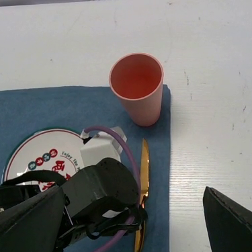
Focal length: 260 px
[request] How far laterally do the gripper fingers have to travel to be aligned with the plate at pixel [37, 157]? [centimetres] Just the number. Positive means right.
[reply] -21.3
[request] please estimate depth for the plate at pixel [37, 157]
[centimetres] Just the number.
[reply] 53.4
